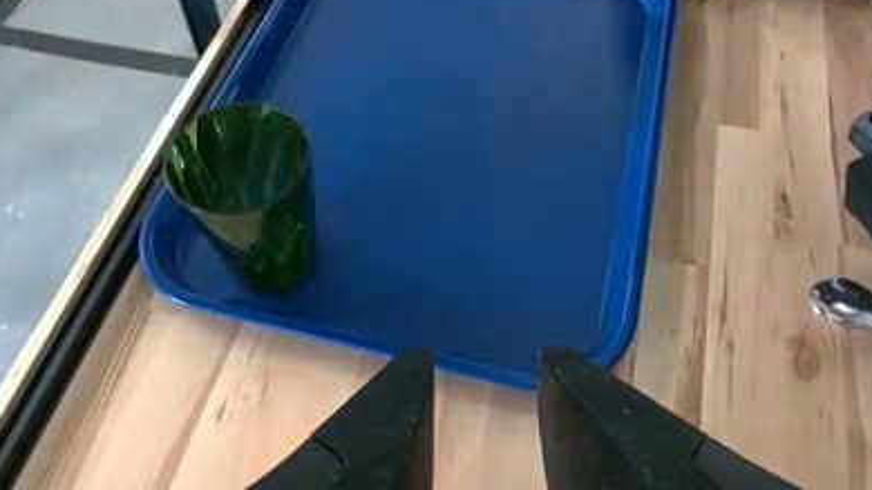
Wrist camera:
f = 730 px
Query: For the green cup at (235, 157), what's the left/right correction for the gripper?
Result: Left: 0.137 meters.
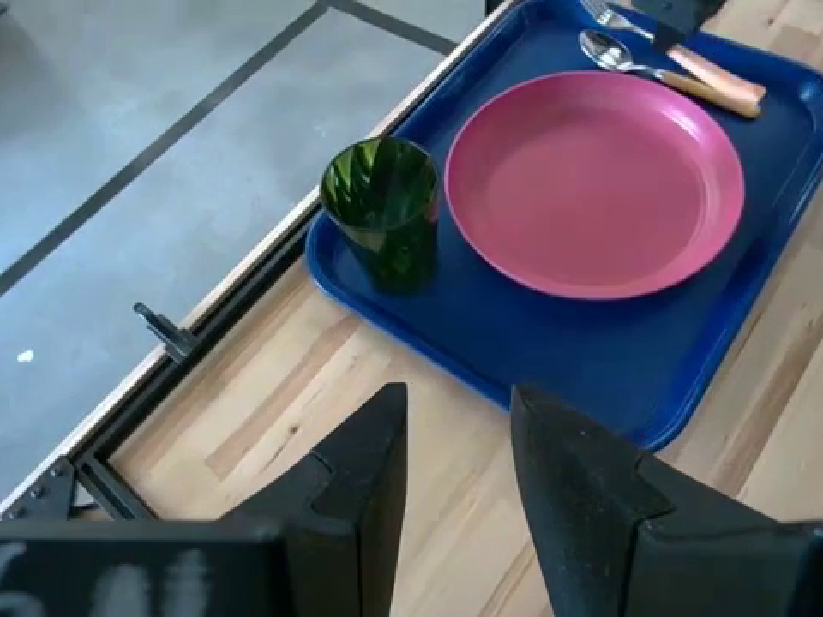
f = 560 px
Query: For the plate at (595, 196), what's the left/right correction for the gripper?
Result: Right: 0.154 meters.
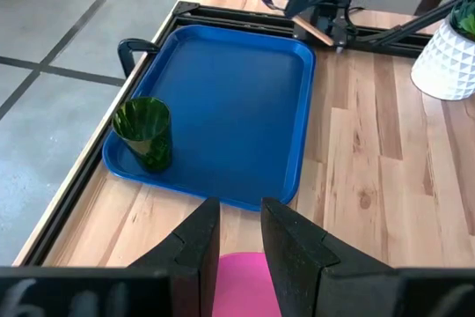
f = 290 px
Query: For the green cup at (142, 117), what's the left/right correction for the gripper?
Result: Left: 0.137 meters.
